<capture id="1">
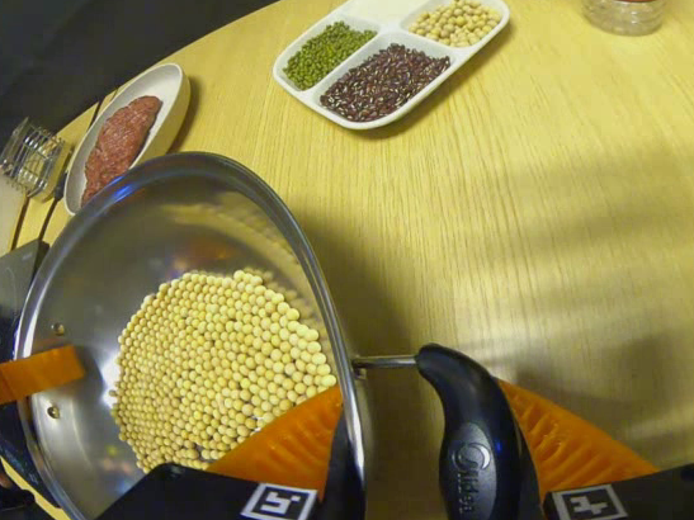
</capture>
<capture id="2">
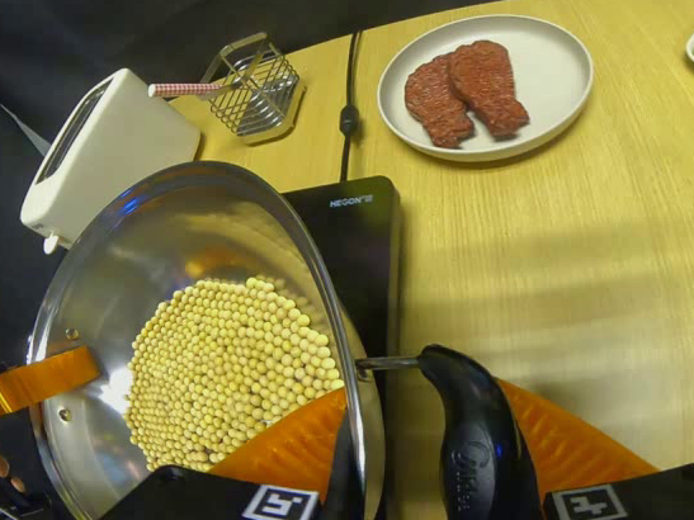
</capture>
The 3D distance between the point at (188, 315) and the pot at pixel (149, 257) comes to 2.0 inches.
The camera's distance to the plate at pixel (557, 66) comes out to 12.2 inches.
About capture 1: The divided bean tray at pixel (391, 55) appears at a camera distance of 9.9 inches.
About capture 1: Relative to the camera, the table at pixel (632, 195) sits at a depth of 6.2 inches.
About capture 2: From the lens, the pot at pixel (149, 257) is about 9.9 inches away.
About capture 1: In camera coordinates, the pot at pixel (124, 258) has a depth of 9.7 inches.
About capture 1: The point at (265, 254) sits 8.3 inches from the camera.
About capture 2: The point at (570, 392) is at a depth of 8.5 inches.
